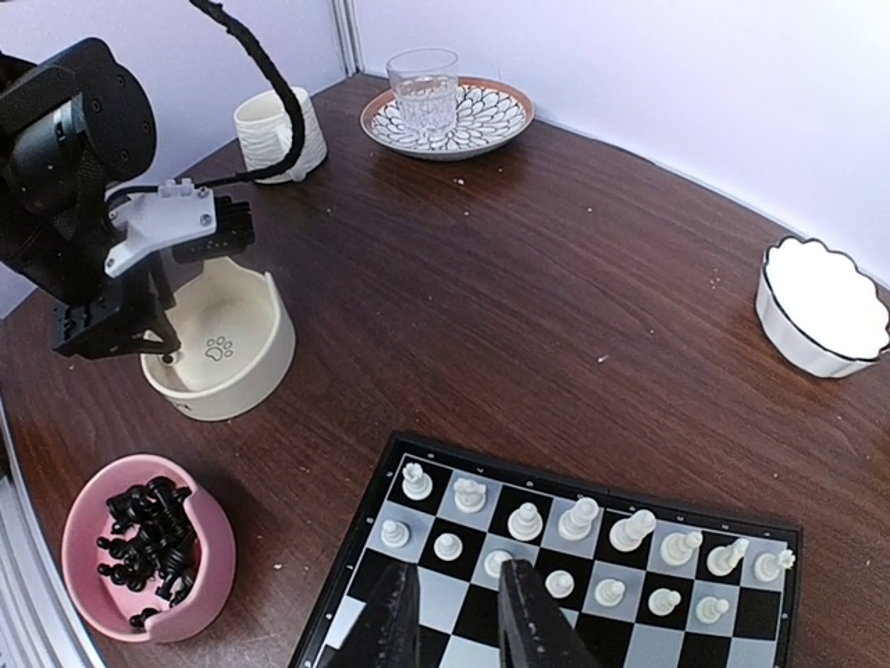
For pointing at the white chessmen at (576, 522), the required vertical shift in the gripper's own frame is down.
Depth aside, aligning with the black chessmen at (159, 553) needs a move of 7.5 inches to the left and 5.5 inches down.
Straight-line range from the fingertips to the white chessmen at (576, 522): 6.2 inches.
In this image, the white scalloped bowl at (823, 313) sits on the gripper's right.
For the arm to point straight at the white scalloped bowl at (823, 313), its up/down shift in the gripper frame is 1.4 inches down.
